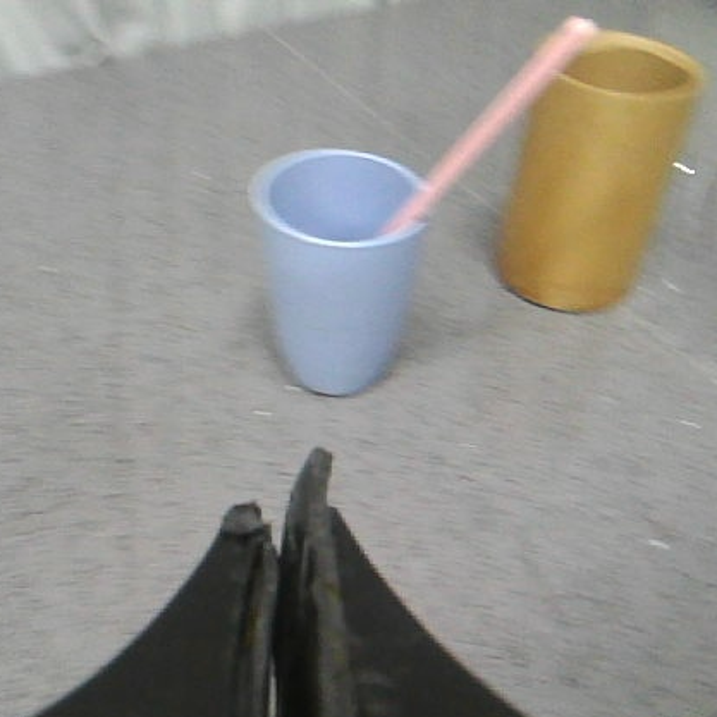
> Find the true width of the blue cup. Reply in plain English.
The physical width of the blue cup comes out to 2.7 inches.
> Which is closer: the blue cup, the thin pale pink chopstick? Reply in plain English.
Comparing the blue cup with the thin pale pink chopstick, the nearer to the camera is the thin pale pink chopstick.
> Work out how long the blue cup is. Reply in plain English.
The real-world length of the blue cup comes to approximately 4.7 inches.
